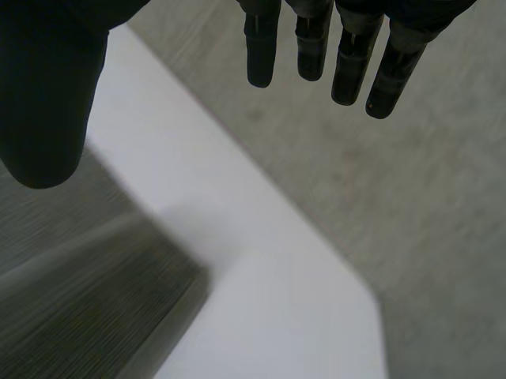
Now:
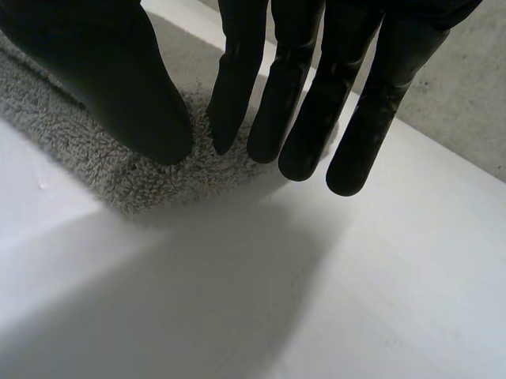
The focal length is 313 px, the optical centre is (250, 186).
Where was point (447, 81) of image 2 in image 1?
[274, 116]
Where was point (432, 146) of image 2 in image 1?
[248, 172]
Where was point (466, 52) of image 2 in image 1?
[290, 96]
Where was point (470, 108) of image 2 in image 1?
[287, 145]
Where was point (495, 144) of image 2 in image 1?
[299, 180]
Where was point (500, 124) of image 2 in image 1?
[305, 164]
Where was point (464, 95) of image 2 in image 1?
[284, 132]
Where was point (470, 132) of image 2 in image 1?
[284, 165]
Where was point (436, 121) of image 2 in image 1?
[260, 149]
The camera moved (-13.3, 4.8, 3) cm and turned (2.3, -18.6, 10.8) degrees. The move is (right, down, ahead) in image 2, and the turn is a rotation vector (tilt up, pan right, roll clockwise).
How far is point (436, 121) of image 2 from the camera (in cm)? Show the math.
Match in image 1: (260, 149)
Lens distortion: small
With the camera's turn undone = (260, 149) rotated by (-2.3, 18.6, -10.8) degrees = (359, 149)
Shift in x = 359 − 436 = -77 px
Pixels from centre = 359 − 250 = 109 px
Depth = (focal length × move right − pixels from centre × move ahead) / shift = (313 × (-13.3) − 109 × 3) / (-77) = (-4162.9 − 327) / (-77) = -4489.9 / (-77) = 58.3 cm
